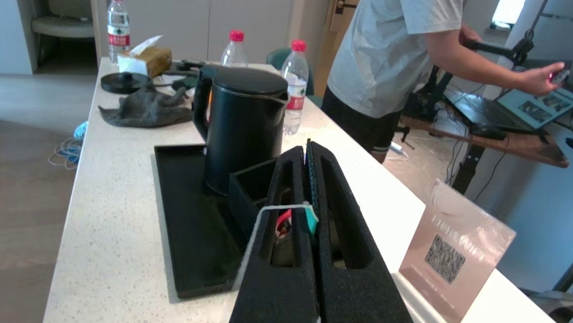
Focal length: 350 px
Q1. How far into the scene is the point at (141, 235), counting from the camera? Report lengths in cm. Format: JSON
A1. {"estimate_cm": 48.7}

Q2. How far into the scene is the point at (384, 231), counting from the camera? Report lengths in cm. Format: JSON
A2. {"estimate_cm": 56.8}

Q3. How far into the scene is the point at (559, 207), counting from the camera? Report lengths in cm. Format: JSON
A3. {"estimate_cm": 137.2}

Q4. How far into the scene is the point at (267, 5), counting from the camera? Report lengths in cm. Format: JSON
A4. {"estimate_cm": 218.2}

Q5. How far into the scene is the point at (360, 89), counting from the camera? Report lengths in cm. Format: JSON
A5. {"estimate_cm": 122.5}

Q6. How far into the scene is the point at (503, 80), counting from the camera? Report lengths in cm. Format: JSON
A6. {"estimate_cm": 103.2}

